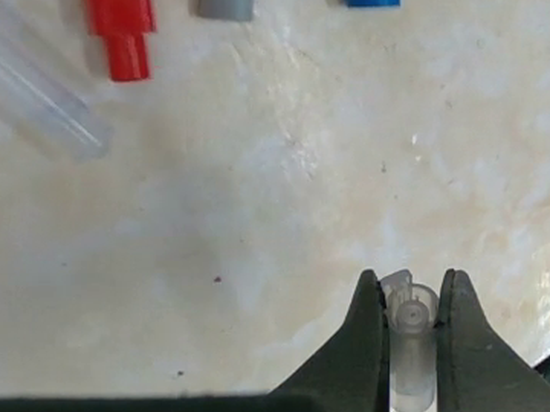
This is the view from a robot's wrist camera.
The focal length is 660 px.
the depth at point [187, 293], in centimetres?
Around 18.8 centimetres

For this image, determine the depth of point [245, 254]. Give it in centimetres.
Around 19.1 centimetres

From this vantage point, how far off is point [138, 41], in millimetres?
Around 157 millimetres

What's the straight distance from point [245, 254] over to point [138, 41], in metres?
Around 0.064 metres

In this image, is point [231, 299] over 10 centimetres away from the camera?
Yes

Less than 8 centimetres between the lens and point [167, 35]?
No

